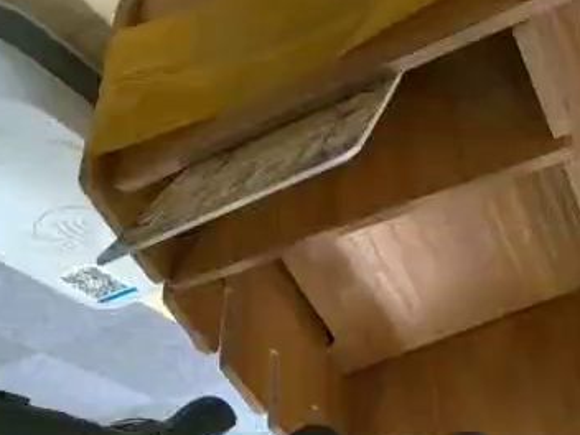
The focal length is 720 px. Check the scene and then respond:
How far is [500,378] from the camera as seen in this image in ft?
0.696

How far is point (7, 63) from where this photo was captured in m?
0.202

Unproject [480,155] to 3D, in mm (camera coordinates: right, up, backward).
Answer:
(39, 12, -145)

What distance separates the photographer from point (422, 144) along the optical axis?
157 mm

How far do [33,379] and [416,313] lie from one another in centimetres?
257.8

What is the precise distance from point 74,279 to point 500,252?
16.1 centimetres

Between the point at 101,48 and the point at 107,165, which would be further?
the point at 101,48

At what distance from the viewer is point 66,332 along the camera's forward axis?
225.8cm

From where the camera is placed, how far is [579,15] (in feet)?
0.541

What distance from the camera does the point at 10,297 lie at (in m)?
2.087

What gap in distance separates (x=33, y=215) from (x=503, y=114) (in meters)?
0.162

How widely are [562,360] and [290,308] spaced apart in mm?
85

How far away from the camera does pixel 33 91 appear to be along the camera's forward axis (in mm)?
206

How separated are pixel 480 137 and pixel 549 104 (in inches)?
0.75

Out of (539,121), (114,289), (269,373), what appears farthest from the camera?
(114,289)

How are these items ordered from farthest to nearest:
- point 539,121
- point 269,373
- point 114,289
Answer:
point 114,289
point 269,373
point 539,121

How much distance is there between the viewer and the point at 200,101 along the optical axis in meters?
0.163

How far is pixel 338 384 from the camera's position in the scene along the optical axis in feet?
0.802

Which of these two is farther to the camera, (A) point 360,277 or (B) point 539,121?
(A) point 360,277

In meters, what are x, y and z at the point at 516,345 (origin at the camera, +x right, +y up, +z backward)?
(0.069, -0.039, -0.214)

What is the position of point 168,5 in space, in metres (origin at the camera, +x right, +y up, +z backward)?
(-0.032, 0.055, -0.194)

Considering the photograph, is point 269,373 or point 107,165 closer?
point 107,165

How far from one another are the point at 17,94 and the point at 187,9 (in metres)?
0.056
